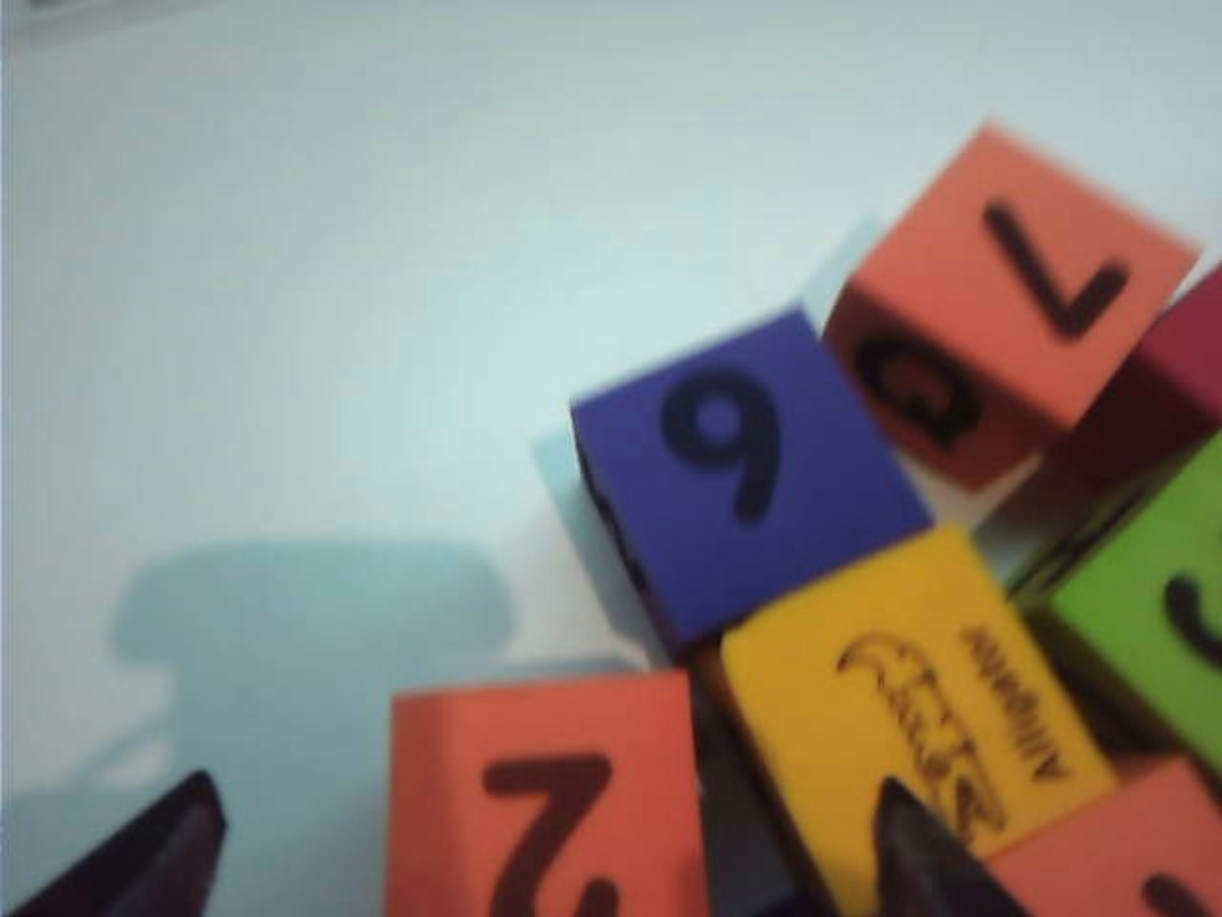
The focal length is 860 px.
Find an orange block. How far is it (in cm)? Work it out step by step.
Location: (545, 797)
Endpoints: (390, 794), (695, 794)
Apparent size = 695 − 390 = 305 px
Real size ≈ 4.9 cm
Distance = focal length × real size / apparent size = 860 × 4.9 / 305 = 13.8 cm
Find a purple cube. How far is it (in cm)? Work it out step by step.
Location: (739, 472)
Endpoints: (681, 360), (799, 585)
Apparent size = √((799 − 681)² + (585 − 360)²) = 254 px
Real size ≈ 4.8 cm
Distance = focal length × real size / apparent size = 860 × 4.8 / 254 = 16.3 cm
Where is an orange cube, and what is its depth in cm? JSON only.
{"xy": [1138, 854], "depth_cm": 13.6}
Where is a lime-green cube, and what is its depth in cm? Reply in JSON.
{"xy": [1121, 600], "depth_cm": 15.0}
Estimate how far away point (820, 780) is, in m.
0.141
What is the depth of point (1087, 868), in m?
0.135
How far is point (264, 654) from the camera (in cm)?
19.8
